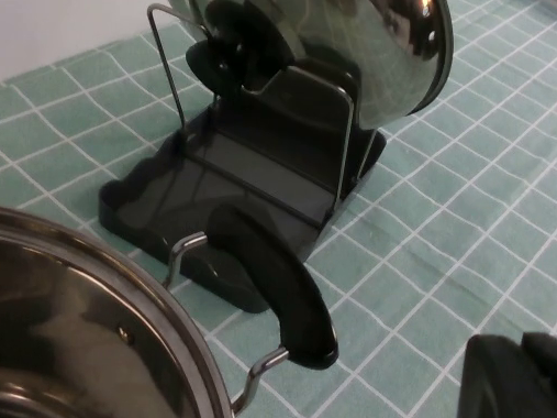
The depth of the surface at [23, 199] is 0.461 m.
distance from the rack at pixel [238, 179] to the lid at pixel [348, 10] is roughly 0.191 m
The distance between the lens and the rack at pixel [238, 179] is 0.526 m.
